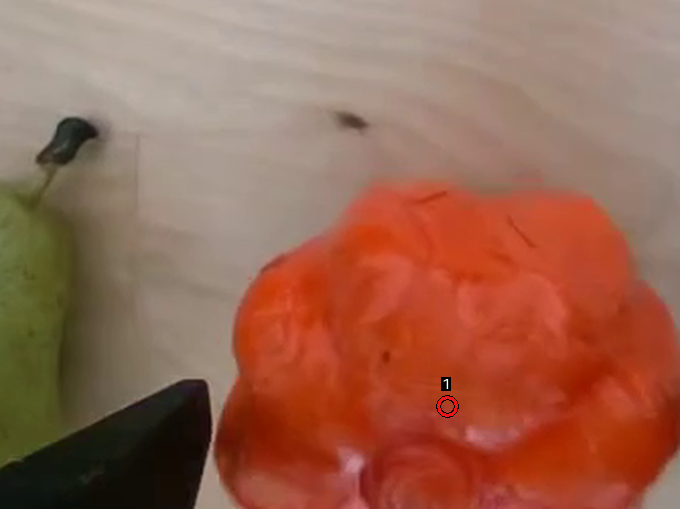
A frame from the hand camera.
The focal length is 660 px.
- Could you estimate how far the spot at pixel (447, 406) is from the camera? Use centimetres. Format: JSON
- {"result_cm": 8.9}
